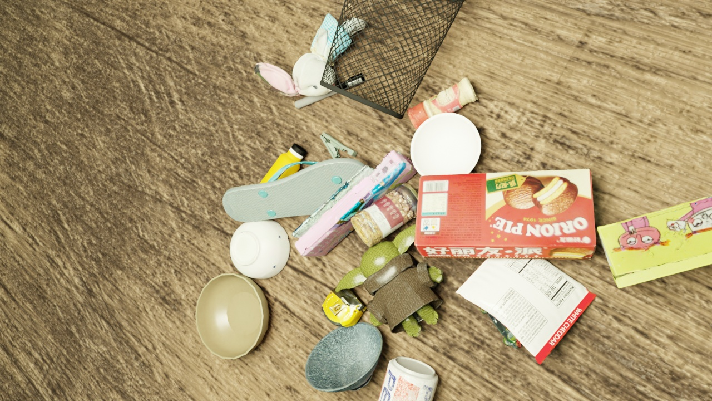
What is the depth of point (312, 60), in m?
0.845
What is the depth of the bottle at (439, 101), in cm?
81.4
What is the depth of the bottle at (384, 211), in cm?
80.6
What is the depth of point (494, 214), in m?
0.692
